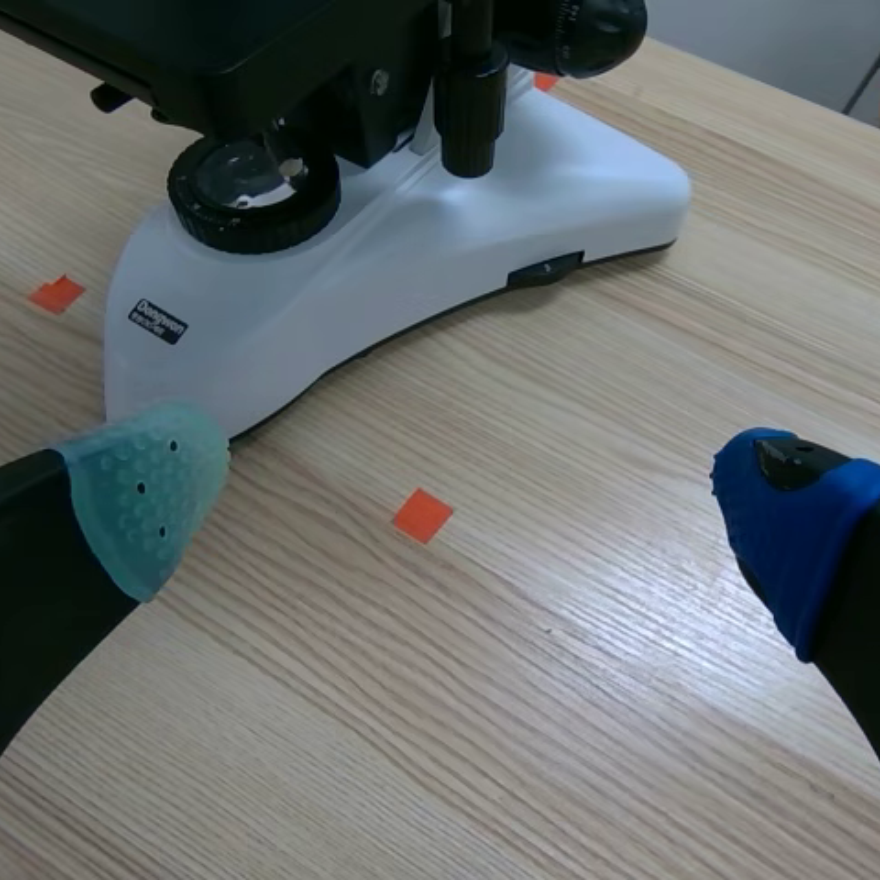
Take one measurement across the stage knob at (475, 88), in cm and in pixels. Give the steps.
Actual size ≈ 2.6 cm
Edges: (434, 86), (506, 91)
Size in the image = √((506 - 434)² + (91 - 86)²) = 72 px
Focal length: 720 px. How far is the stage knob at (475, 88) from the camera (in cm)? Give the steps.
Depth = focal length · actual size / size in the image = 720 · 2.6 / 72 = 26.0 cm
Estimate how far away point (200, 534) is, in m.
0.290
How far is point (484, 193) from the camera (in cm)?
32.8
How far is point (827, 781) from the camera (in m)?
0.262
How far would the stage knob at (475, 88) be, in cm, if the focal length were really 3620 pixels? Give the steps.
Depth = focal length · actual size / size in the image = 3620 · 2.6 / 72 = 130.7 cm
